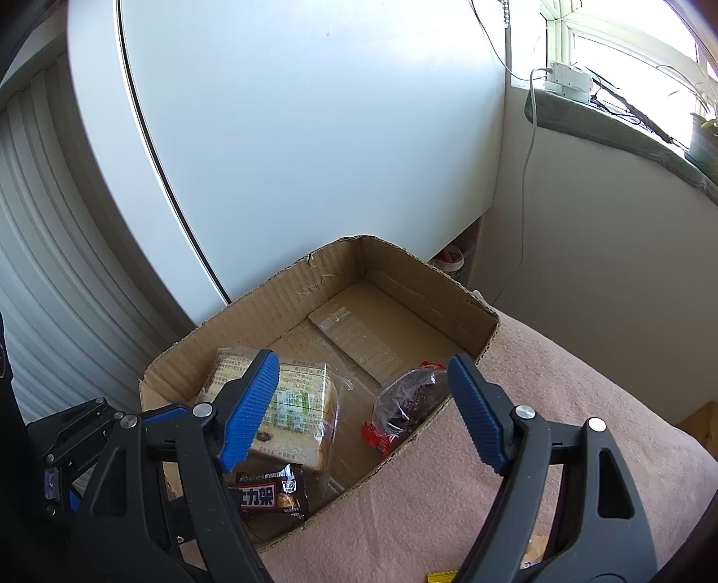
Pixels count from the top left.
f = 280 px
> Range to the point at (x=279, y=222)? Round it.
~25 centimeters.
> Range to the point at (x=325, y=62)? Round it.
~19 centimeters.
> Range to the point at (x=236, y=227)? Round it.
~22 centimeters.
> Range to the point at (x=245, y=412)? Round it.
~8 centimeters.
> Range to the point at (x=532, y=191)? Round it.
~49 centimeters.
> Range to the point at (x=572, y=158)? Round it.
~39 centimeters.
